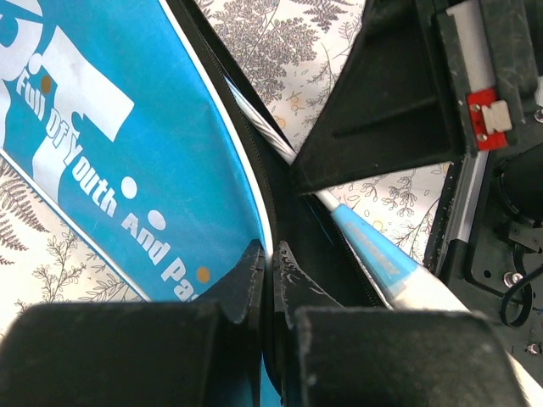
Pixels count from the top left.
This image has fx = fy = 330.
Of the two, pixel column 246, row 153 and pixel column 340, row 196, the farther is pixel column 340, row 196.
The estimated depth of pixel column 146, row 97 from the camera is 17.2 centimetres.
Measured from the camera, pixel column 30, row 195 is 25.0 centimetres away.
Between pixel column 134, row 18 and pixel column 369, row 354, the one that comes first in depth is pixel column 369, row 354.
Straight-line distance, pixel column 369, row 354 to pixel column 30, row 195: 29.4 centimetres.
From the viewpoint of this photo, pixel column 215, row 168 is 15.8 centimetres away.
